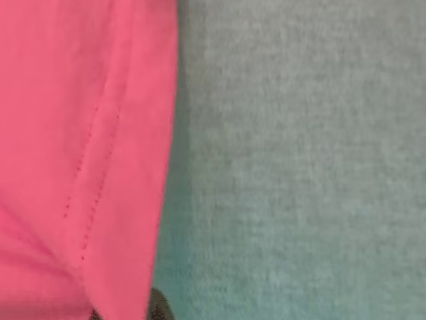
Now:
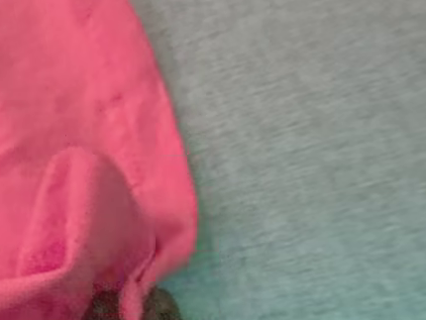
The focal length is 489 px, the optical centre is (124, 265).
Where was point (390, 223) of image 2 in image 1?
[409, 302]
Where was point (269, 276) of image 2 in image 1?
[306, 317]
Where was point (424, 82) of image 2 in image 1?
out of view
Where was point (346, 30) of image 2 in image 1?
out of view
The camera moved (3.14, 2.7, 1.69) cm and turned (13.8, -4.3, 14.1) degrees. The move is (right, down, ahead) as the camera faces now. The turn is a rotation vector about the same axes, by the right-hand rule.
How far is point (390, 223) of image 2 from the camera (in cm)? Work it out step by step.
In image 1: (409, 302)
Lens distortion: small
Corrected for the turn = (409, 302) rotated by (-13.8, 4.3, -14.1) degrees = (486, 346)
Shift in y = 346 - 223 = 123 px
Pixels from centre = 346 - 265 = 81 px
Depth = (focal length * move down - pixels from centre * move ahead) / shift = (489 * 2.7 - 81 * 1.69) / 123 = (1320.3 - 136.89) / 123 = 1183.41 / 123 = 9.6 cm
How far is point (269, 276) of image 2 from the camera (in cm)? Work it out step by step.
In image 1: (306, 317)
Lens distortion: small
Corrected for the turn = (306, 317) rotated by (-13.8, 4.3, -14.1) degrees = (381, 388)
Shift in x = 381 - 269 = 112 px
Pixels from centre = 381 - 124 = 257 px
Depth = (focal length * move right - pixels from centre * move ahead) / shift = (489 * 3.14 - 257 * 1.69) / 112 = (1535.46 - 434.33) / 112 = 1101.13 / 112 = 9.8 cm
